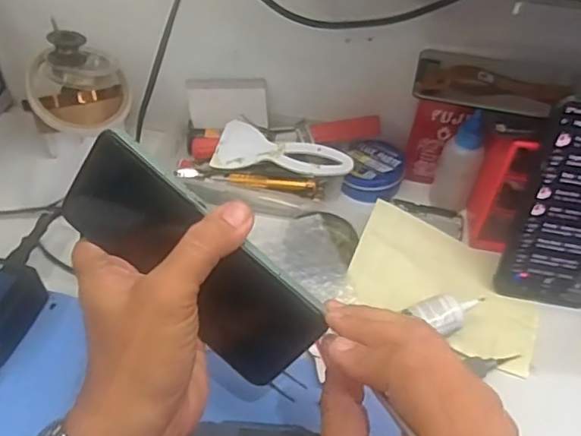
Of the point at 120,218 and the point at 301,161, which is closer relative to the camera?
the point at 120,218

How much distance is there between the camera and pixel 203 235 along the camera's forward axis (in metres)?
0.29

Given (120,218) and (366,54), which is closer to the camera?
(120,218)

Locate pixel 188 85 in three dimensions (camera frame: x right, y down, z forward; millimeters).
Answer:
(-97, -126, 548)

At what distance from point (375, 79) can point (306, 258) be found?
0.19m

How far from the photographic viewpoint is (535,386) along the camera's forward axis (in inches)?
16.39

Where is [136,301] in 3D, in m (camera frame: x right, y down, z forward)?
(-0.076, 0.042, 0.286)

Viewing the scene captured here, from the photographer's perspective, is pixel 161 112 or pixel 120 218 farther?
pixel 161 112

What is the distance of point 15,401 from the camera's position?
14.94 inches

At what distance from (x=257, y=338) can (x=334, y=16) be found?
0.886 ft

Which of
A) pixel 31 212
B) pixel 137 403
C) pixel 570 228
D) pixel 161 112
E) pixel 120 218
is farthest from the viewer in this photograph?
pixel 161 112

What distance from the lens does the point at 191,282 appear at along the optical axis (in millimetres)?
283

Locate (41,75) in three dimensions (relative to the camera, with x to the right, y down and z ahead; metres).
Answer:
(-0.213, -0.121, 0.491)

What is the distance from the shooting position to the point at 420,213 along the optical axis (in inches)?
20.53

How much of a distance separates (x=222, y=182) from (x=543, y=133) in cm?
26.6

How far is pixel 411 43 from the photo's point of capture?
50.1 cm

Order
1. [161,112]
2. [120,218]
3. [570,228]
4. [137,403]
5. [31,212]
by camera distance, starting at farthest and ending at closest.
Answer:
[161,112] → [31,212] → [570,228] → [120,218] → [137,403]

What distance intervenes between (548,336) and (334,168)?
21.8 centimetres

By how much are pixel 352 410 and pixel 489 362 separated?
18.4cm

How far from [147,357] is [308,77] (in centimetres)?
33.7

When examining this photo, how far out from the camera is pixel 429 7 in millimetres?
470

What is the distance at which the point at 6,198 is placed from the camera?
1.606ft

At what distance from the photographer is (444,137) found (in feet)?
1.67
